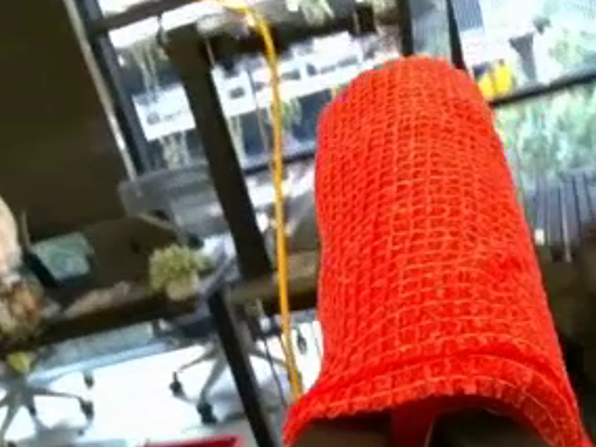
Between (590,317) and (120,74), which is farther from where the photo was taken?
(120,74)

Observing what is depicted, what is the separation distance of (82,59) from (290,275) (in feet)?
8.39

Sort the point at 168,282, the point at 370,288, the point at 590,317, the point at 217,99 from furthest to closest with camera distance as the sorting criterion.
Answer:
the point at 168,282 > the point at 217,99 > the point at 590,317 > the point at 370,288

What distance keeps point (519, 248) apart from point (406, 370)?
0.04 metres

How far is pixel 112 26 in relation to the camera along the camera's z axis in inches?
129.03

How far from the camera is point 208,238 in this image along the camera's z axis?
2277mm

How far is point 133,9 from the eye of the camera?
3.27m

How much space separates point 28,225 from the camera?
3.38 m

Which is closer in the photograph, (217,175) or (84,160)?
(217,175)

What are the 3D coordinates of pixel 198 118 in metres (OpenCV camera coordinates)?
(-0.147, -0.154, 1.033)

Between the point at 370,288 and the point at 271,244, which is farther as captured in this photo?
the point at 271,244

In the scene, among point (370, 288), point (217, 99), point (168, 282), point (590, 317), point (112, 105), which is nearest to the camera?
point (370, 288)

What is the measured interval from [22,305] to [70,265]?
1.190 ft

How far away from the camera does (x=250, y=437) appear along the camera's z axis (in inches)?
98.80

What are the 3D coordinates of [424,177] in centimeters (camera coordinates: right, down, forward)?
(2.1, -0.8, 11.4)

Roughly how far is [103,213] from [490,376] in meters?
3.42

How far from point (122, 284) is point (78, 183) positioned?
4.600 ft

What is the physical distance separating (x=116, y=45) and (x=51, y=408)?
1809mm

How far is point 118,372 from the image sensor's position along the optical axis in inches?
140.76

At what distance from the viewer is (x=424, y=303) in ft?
0.30

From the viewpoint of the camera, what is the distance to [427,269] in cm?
9.8

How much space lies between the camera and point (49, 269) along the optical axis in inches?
97.60

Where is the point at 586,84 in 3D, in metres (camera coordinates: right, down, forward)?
(1.394, -0.664, 3.288)
